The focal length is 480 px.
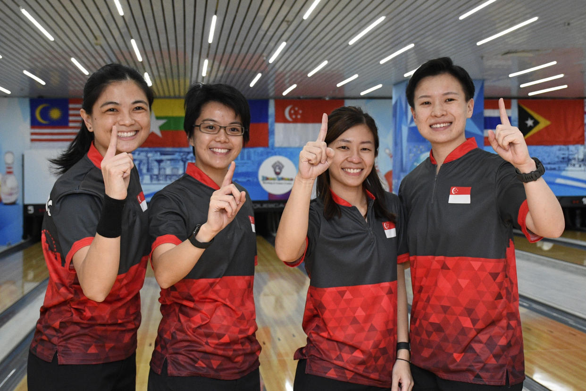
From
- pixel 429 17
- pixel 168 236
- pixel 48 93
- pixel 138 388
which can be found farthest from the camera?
pixel 48 93

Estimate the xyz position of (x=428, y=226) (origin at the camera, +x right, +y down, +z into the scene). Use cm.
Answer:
(49, 11, 176)

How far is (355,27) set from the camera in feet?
18.9

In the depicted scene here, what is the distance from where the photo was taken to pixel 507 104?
38.1ft

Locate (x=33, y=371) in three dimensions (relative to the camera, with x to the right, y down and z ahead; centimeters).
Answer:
(-89, 60, 164)

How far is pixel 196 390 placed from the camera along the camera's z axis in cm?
159

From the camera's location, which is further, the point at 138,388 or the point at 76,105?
the point at 76,105

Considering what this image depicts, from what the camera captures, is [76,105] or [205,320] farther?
[76,105]

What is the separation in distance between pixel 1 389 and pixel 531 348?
405 cm

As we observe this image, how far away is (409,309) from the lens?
4.73 metres

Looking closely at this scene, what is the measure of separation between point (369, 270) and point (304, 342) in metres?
2.70

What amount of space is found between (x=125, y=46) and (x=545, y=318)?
603 cm

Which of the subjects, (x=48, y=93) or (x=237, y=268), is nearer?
(x=237, y=268)

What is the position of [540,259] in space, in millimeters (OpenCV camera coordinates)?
(3755, 977, 7320)

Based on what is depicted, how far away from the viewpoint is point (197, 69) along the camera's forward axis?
7.95 meters

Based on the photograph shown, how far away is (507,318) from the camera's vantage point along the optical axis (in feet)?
5.44

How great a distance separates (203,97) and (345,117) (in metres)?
0.52

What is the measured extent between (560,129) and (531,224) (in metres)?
11.9

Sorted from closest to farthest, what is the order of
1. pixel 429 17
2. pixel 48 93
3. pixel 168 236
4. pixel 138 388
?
pixel 168 236, pixel 138 388, pixel 429 17, pixel 48 93

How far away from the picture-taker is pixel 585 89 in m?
10.5

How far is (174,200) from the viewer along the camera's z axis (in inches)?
65.1

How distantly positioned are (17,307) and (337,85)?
6.73 m

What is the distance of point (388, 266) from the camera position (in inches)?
67.5
